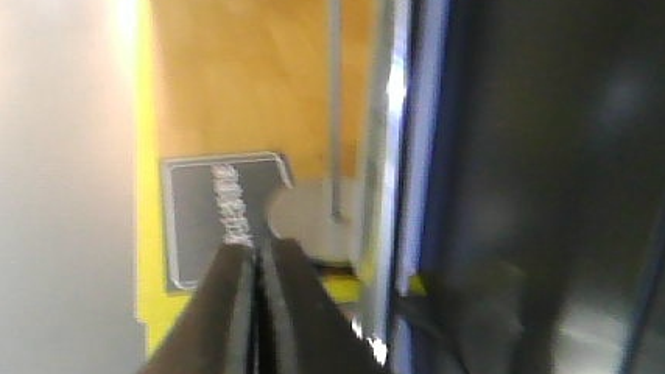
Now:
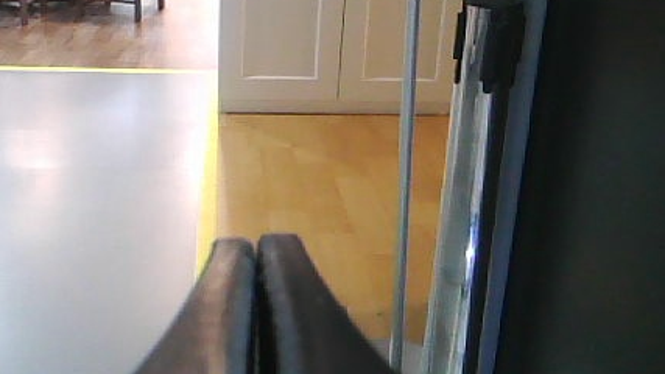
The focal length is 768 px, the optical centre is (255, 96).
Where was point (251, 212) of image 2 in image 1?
[187, 67]
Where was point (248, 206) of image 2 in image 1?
[184, 61]
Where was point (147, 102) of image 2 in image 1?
out of view
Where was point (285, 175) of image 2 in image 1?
[218, 25]
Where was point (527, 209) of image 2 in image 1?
[452, 44]
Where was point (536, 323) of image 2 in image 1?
[461, 151]
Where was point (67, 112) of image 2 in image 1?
out of view
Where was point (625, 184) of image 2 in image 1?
[544, 15]
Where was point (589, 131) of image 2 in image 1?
out of view
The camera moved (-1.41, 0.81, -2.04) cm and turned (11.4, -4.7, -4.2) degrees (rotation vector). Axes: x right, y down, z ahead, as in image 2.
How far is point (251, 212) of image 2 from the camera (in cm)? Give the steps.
Same point in image 1: (187, 67)
Lens distortion: small
Without the rotation = (187, 67) rotated by (-11.4, 4.7, 4.2) degrees = (247, 218)
Disparity in y = 218 − 212 = 6 px, too small to triangulate
Depth ≈ 215.5 cm
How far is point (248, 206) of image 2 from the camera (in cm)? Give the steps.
Same point in image 1: (184, 61)
Lens distortion: small
Without the rotation = (184, 61) rotated by (-11.4, 4.7, 4.2) degrees = (244, 212)
Disparity in y = 212 − 206 = 6 px, too small to triangulate
Depth ≈ 218.5 cm
